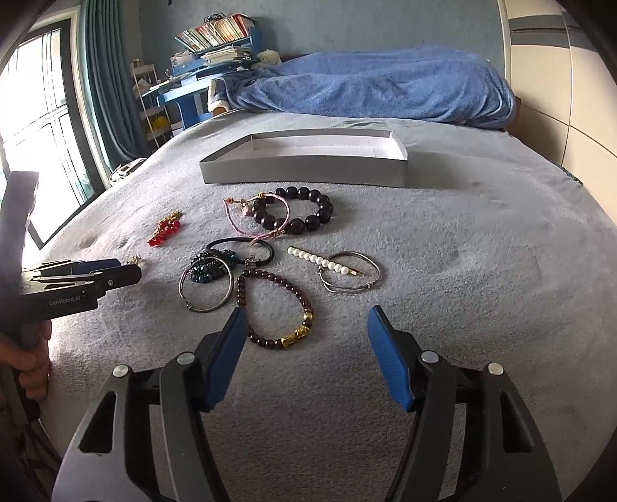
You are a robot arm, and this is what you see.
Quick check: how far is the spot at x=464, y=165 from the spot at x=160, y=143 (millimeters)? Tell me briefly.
Straight-line distance, the spot at x=464, y=165 to the spot at x=160, y=143: 2349 mm.

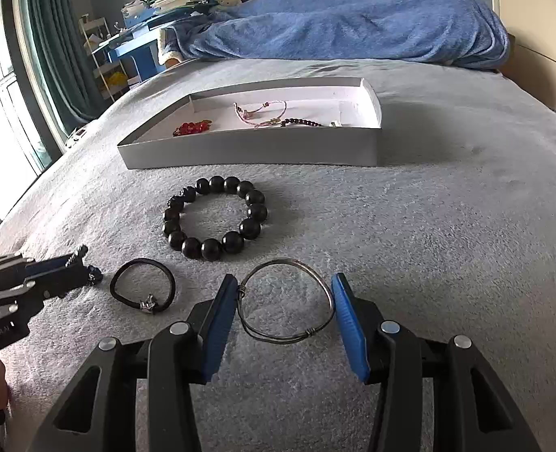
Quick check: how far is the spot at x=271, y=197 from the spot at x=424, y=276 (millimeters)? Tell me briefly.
Straight-line distance, the spot at x=271, y=197 to the spot at x=424, y=276: 124 mm.

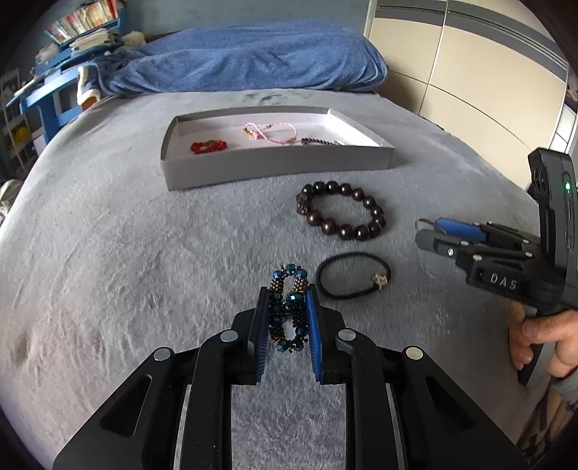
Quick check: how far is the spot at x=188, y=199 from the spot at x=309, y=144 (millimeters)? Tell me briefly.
Straight-line distance, the spot at x=188, y=199 to the spot at x=309, y=144: 199 mm.

